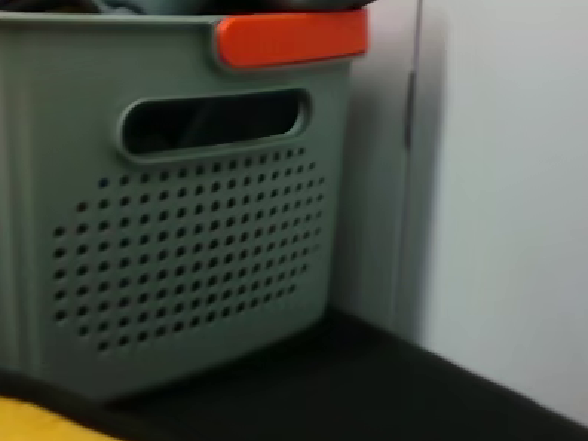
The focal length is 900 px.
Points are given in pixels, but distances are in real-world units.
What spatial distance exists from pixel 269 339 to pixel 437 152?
0.503 feet

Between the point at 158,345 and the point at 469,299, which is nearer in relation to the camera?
the point at 158,345

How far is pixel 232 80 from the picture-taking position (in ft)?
1.437

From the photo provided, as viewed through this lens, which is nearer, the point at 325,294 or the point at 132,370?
the point at 132,370

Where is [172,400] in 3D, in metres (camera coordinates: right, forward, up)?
(-0.063, 0.475, -0.094)

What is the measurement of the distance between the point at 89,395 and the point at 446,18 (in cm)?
29.3

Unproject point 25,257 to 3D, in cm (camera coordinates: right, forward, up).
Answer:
(-11.8, 40.3, -1.6)

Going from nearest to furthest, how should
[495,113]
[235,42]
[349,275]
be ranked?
[235,42]
[495,113]
[349,275]

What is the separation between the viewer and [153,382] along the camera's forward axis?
1.568 feet

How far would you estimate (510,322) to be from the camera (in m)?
0.529

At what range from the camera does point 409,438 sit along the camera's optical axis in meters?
0.452

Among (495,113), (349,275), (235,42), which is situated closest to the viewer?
(235,42)

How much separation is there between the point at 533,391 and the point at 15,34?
0.344 m

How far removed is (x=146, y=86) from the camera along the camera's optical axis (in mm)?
408

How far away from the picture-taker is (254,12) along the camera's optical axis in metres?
0.461

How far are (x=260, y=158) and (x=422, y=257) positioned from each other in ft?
0.480

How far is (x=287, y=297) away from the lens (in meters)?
0.537

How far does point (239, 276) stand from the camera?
0.500 meters

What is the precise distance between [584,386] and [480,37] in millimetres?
204

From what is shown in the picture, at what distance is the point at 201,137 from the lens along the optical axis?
0.447 meters

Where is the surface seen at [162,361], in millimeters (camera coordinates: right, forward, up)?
(-69, 478, -74)

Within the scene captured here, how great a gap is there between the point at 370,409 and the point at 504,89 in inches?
7.60
